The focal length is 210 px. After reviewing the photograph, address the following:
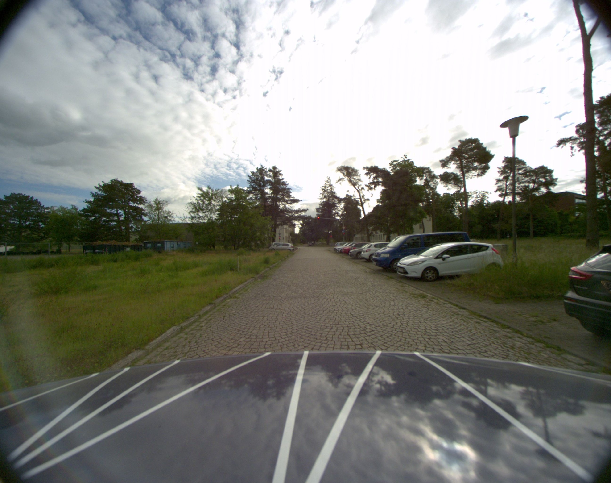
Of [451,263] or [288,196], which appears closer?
[451,263]

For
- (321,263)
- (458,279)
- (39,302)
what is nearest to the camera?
(39,302)

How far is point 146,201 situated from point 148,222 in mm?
6529

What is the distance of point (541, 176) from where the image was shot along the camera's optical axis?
50.1m

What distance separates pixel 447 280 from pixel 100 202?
70.4m

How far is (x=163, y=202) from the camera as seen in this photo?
58.5 metres

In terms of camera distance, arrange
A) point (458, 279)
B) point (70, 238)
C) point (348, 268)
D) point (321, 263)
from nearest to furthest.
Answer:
1. point (458, 279)
2. point (348, 268)
3. point (321, 263)
4. point (70, 238)

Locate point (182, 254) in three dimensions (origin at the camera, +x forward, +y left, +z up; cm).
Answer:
(2476, 1431, -124)

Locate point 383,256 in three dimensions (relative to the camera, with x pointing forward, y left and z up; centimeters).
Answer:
(1100, -396, -67)

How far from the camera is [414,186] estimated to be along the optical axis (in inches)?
1750

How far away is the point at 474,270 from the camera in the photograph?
8.22 metres

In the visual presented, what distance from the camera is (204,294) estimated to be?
21.0 ft

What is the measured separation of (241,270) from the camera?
35.9ft

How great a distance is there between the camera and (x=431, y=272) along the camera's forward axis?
827 cm

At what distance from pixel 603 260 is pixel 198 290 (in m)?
9.50

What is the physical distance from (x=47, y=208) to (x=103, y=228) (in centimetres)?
3346

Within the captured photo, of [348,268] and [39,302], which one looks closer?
[39,302]

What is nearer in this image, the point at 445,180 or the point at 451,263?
the point at 451,263

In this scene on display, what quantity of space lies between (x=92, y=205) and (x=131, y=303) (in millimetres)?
60824

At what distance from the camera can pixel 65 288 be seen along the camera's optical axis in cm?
682

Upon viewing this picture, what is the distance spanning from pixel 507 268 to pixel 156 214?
222 ft

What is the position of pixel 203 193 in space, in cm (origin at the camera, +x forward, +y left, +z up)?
(3259, 1564, 766)

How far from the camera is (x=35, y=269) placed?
12.7 metres
